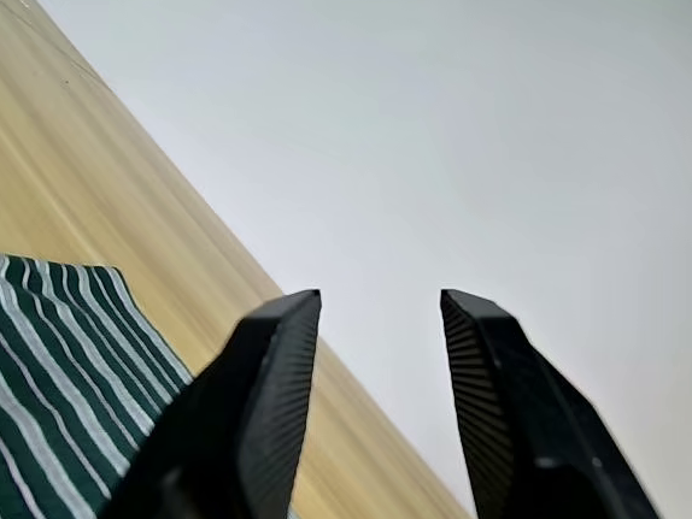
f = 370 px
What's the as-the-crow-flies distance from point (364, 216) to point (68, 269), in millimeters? 430 millimeters.
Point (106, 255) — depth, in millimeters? 333 millimeters.
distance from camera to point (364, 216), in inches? 24.5 inches.
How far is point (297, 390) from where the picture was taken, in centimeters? 7.5 centimeters.
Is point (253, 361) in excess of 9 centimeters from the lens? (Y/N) N.
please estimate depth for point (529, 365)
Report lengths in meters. 0.063 meters.
